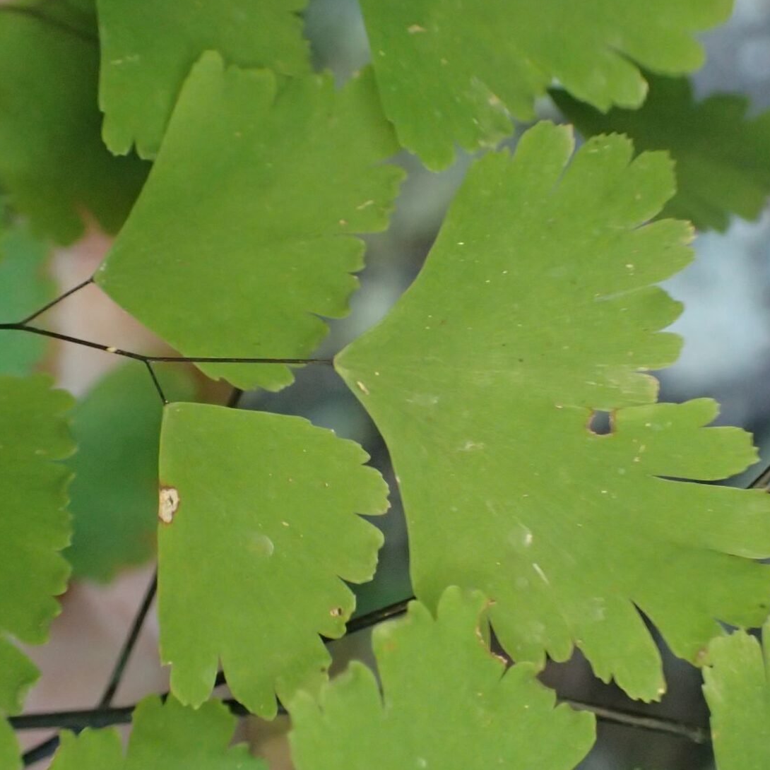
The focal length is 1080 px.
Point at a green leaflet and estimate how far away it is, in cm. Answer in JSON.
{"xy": [530, 406], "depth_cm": 4.3}
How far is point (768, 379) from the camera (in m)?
0.051
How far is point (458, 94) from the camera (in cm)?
4.2
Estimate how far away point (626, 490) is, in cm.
4.2
